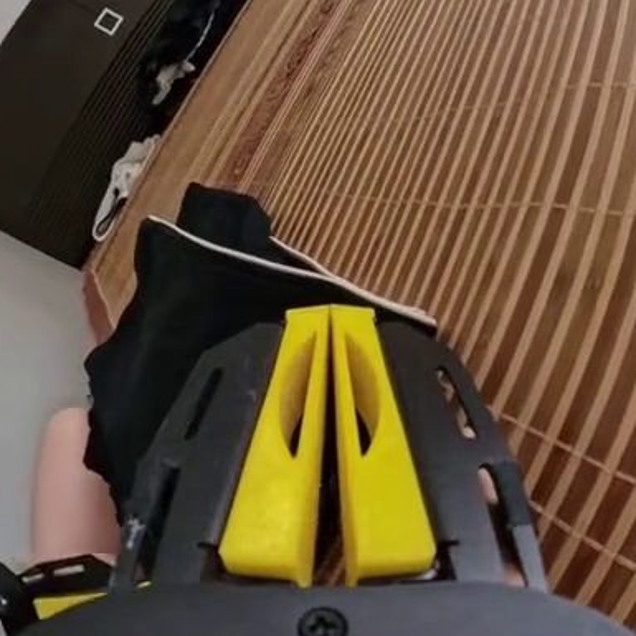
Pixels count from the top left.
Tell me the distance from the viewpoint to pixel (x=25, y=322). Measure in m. Looks like 1.710 meters.
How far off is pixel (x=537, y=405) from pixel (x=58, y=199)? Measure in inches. Close to 72.4 inches.
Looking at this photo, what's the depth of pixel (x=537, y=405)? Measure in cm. Its depth is about 17.9 centimeters.
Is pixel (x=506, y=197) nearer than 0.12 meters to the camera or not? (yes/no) no
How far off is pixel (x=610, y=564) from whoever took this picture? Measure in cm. 13.1 centimeters.
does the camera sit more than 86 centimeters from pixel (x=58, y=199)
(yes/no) yes
